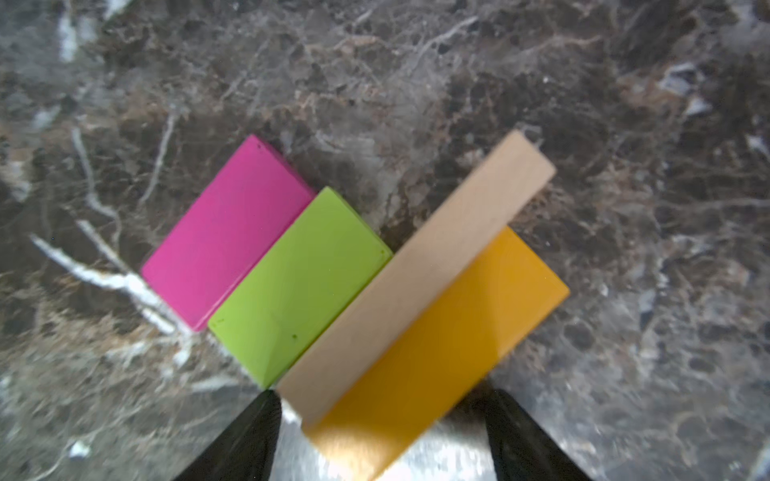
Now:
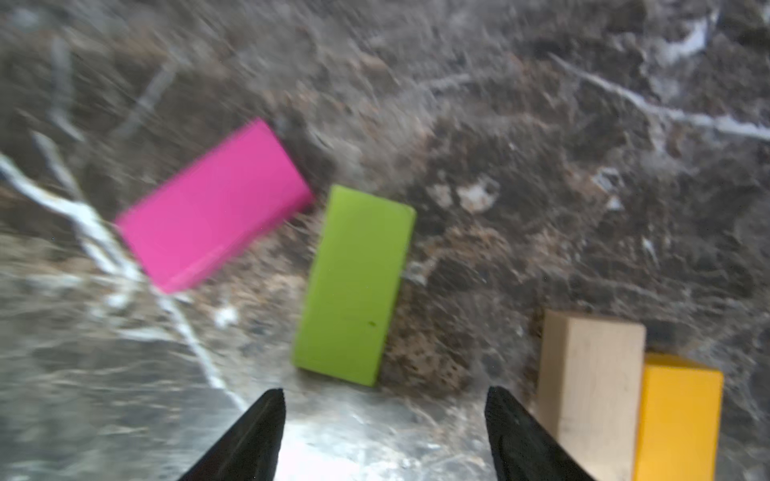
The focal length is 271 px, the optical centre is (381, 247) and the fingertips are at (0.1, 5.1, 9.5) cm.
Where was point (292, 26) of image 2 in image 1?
[273, 35]
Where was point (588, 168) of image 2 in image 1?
[651, 73]
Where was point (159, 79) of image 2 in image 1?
[167, 135]
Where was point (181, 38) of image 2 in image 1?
[174, 88]
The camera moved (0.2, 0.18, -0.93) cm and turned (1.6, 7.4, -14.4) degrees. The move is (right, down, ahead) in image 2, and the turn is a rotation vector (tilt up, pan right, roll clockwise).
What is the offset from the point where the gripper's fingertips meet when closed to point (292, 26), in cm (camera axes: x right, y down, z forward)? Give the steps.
Match in image 1: (273, 35)
Lens distortion: small, but non-square pixels can throw off triangulation
Depth by eye ≈ 10.8 cm
Right of the camera ≈ -3.6 cm
Down from the camera ≈ -8.2 cm
From the fingertips = (right, down, depth) − fingertips = (-3.6, -8.2, 10.8) − (0.1, 5.1, 9.5) = (-3.7, -13.3, 1.3) cm
Between the fingers? no
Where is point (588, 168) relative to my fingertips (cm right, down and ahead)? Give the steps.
Match in image 1: (651, 73)
Lens distortion: small
With the camera's turn undone = (651, 73) rotated by (-1.6, -7.4, 14.4) degrees = (614, 161)
Disparity in x = 614 − 588 = 26 px
Pixels from centre = 614 − 381 = 233 px
Depth = (focal length × move right − pixels from centre × move ahead) / disparity = (271 × 0.2 − 233 × (-0.93)) / 26 = (54.2 − (-216.69)) / 26 = 270.89 / 26 = 10.4 cm
Right of the camera ≈ 8.0 cm
Down from the camera ≈ -2.8 cm
From the fingertips = (right, down, depth) − fingertips = (8.0, -2.8, 10.4) − (0.1, 5.1, 9.5) = (7.9, -7.9, 0.9) cm
Between the fingers? no
